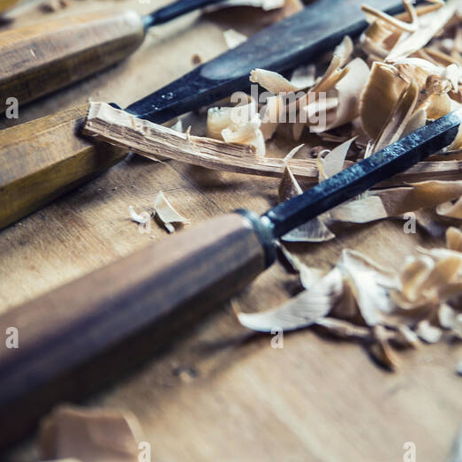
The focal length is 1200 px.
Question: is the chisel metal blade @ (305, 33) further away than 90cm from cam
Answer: no

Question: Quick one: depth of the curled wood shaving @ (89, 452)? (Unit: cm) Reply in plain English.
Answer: The distance between the lens and the curled wood shaving @ (89, 452) is 29.1cm.

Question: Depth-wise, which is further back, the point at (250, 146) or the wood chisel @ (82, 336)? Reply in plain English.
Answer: Between the point at (250, 146) and the wood chisel @ (82, 336), the more distant from the lens is the point at (250, 146).

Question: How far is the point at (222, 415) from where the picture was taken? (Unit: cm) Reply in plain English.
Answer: From the look of it, the point at (222, 415) is 30.6cm from the camera.

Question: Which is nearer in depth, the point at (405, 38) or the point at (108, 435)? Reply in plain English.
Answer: Depth-wise, of the point at (405, 38) and the point at (108, 435), the nearer is the point at (108, 435).

